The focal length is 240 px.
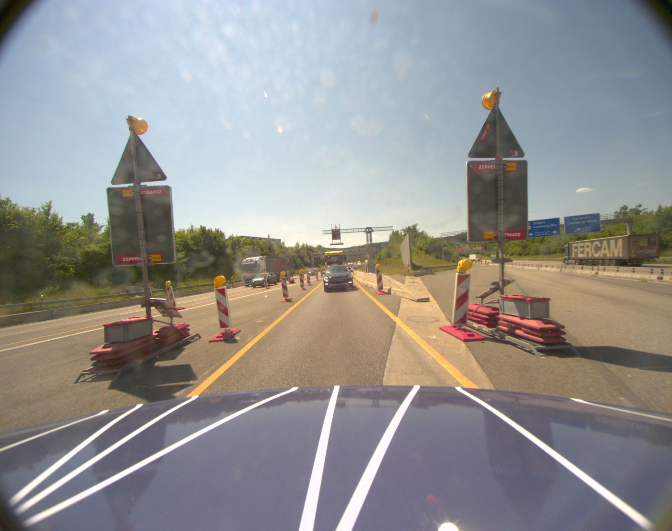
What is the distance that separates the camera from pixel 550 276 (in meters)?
19.2

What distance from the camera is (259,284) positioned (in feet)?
85.2

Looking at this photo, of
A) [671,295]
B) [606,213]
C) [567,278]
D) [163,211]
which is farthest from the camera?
[606,213]

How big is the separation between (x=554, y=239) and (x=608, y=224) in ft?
45.7

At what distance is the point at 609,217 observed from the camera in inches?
1719

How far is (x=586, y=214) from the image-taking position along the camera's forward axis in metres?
44.7

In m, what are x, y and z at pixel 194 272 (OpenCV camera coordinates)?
(-25.81, 0.86, 42.70)

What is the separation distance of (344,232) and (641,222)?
57709 millimetres

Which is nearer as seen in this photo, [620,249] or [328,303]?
[328,303]

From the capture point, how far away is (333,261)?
29590mm

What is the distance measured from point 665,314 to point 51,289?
141 feet

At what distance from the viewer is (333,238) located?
112 feet

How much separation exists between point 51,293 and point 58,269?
3604 mm

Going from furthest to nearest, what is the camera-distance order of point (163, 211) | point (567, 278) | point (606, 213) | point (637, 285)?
point (606, 213)
point (567, 278)
point (637, 285)
point (163, 211)

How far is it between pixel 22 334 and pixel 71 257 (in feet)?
90.3

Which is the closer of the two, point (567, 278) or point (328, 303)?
point (328, 303)

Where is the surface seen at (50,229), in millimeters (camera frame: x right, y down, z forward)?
(-34175, -4654, 28154)

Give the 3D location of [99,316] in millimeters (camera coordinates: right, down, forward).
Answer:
(-13722, 2786, 13600)

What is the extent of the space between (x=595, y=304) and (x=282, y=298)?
45.3 ft

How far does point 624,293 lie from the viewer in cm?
987

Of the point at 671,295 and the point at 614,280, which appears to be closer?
the point at 671,295

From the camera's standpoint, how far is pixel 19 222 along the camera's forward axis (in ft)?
83.1

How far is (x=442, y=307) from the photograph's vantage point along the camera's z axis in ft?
26.2
